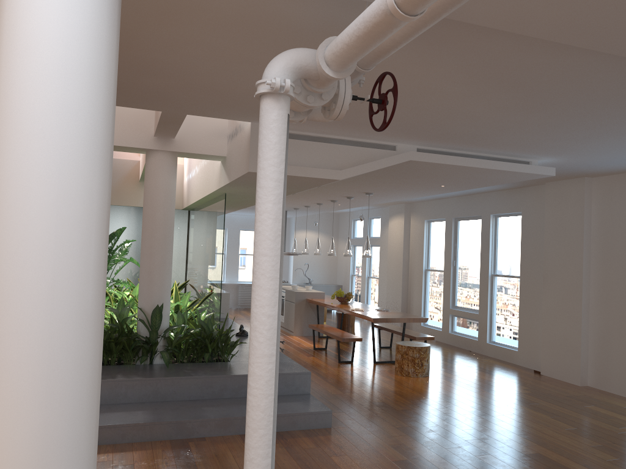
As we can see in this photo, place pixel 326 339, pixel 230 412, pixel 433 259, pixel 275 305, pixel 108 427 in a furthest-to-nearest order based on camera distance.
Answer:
pixel 433 259, pixel 326 339, pixel 230 412, pixel 108 427, pixel 275 305

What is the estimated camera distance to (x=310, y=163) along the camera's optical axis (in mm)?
5121

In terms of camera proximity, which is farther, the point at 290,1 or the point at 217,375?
the point at 217,375

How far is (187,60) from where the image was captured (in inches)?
129

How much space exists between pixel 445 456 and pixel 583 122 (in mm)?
2889

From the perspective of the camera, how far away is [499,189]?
8645mm

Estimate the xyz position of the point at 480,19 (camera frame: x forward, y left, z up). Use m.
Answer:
(2.38, -0.74, 0.94)

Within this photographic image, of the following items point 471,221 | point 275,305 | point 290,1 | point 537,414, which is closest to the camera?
point 275,305

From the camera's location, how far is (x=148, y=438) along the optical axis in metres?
4.37

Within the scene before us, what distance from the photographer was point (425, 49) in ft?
9.69

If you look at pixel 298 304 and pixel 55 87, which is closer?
pixel 55 87

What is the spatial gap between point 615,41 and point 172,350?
15.3 ft

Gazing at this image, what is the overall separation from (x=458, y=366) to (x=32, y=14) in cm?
751

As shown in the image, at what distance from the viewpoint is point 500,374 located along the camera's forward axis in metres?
7.52

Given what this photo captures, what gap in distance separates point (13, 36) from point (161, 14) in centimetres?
130

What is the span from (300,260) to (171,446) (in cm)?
1060

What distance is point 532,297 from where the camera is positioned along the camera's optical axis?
8.02m

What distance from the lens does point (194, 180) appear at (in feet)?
27.3

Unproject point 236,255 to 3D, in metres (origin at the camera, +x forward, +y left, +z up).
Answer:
(14.76, 2.09, -0.57)

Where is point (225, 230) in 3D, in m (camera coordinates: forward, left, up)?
(14.80, 2.39, 0.11)

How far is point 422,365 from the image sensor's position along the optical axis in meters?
7.11

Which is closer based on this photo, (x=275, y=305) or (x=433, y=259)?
(x=275, y=305)

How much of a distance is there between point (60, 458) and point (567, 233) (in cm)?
715
